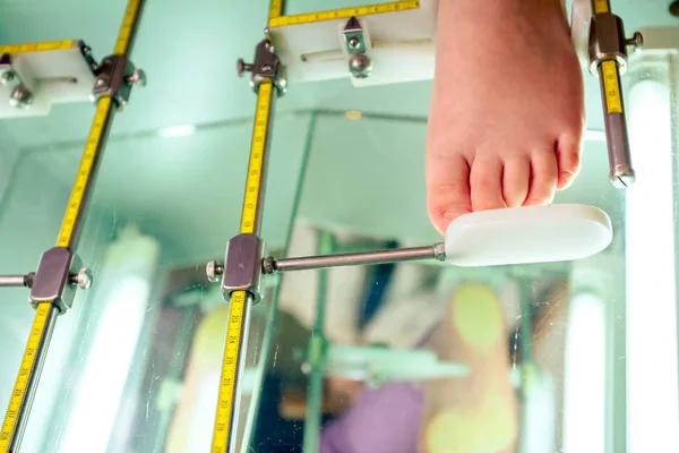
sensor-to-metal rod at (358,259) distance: 0.575 m
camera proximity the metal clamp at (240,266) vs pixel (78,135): The metal clamp at (240,266)
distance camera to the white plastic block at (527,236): 0.523 m
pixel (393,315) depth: 0.597 m
